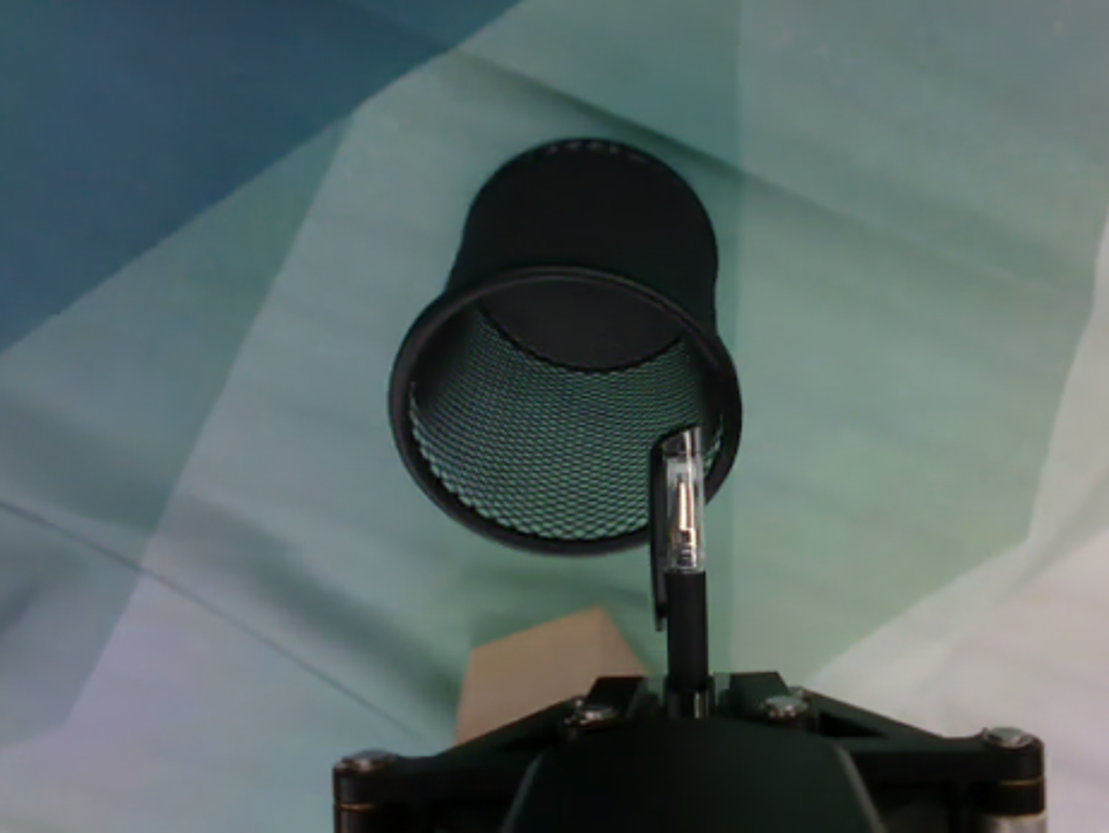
> In this image, is the pen holder at (560, 363) narrower than 50 millimeters? Answer in JSON.
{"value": false}
> Looking at this picture, how long is the pen holder at (560, 363)? Give it in mm. Answer in JSON.
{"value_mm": 122}
> Can you tell how far the pen holder at (560, 363) is from the camera? Give it in mm. Answer in JSON.
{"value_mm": 377}
